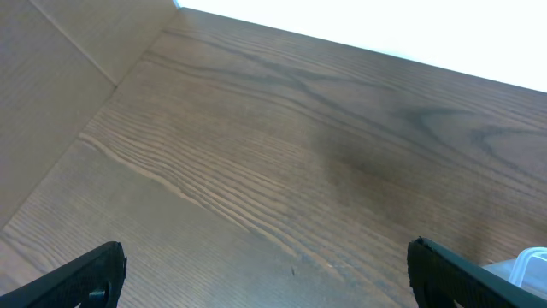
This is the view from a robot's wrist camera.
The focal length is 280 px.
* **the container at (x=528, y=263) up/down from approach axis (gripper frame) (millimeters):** down by 108
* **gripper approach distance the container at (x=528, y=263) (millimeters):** 94
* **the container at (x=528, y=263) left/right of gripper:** right
